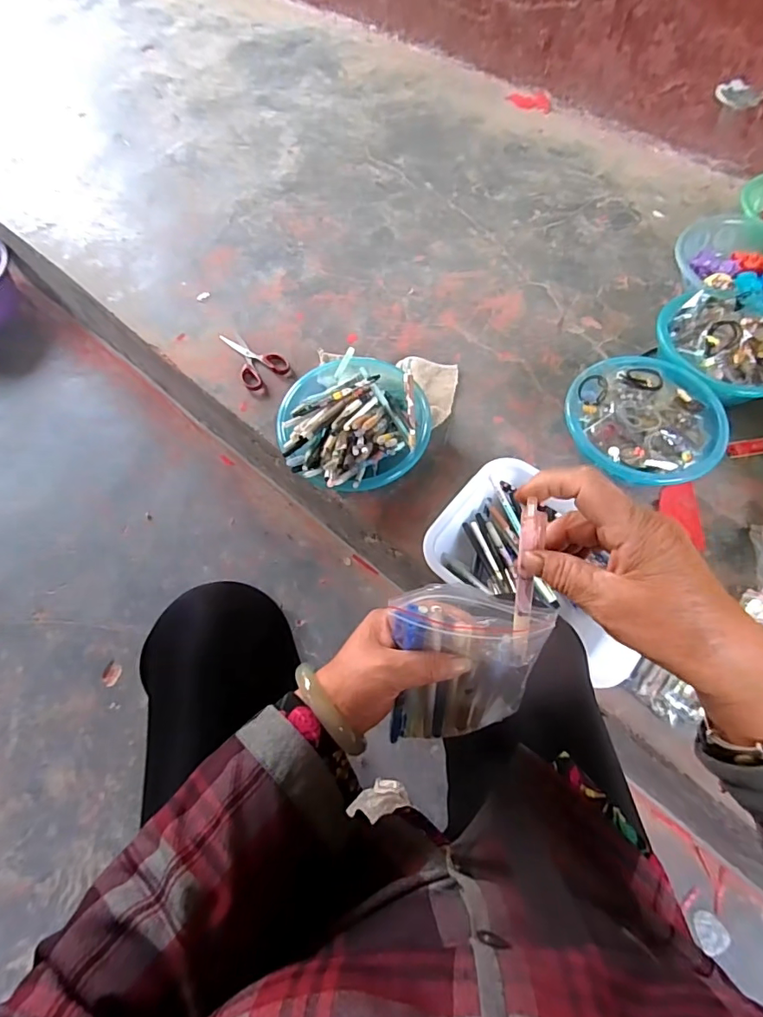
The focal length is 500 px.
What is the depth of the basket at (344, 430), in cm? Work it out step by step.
Edge pixels: (275, 423), (432, 423)
Physical size parallel to the image plane: about 23.9 cm
Apparent size = 432 - 275 = 157 px
Depth = focal length * physical size / apparent size = 500 * 23.9 / 157 = 76.1 cm
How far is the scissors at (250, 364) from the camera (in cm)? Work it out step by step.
Edge pixels: (223, 335), (255, 394)
Physical size parallel to the image plane: about 12.0 cm
Apparent size = sqrt((255 - 223)^2 + (394 - 335)^2) = 67 px
Depth = focal length * physical size / apparent size = 500 * 12.0 / 67 = 89.6 cm
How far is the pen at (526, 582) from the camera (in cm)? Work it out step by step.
Edge pixels: (535, 500), (521, 653)
Physical size parallel to the image plane: about 9.7 cm
Apparent size = sqrt((535 - 521)^2 + (653 - 500)^2) = 154 px
Depth = focal length * physical size / apparent size = 500 * 9.7 / 154 = 31.5 cm
